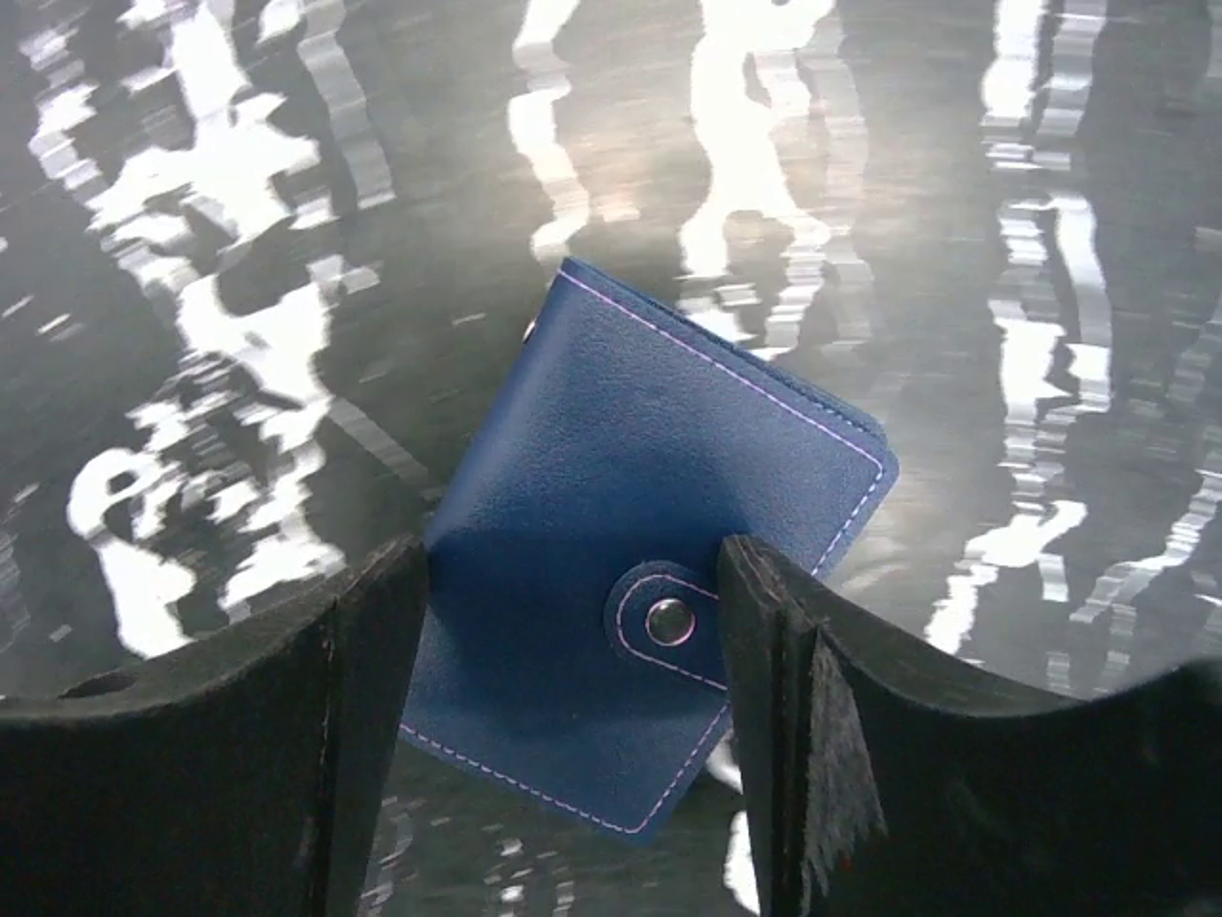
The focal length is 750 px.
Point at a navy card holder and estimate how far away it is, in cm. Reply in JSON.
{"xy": [638, 440], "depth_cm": 14.2}
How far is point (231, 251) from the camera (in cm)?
15.0
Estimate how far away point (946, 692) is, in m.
0.068
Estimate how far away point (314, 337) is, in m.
0.154
